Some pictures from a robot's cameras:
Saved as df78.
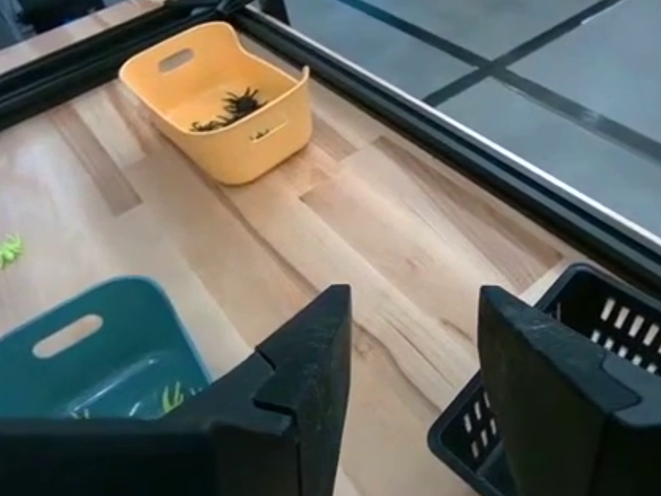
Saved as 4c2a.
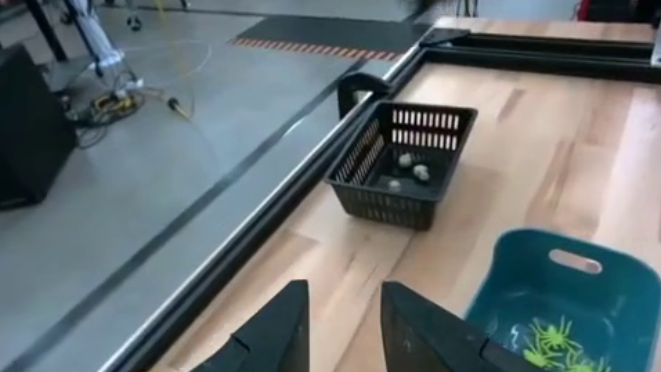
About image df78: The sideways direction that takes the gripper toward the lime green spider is left.
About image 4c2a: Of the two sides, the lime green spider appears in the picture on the right.
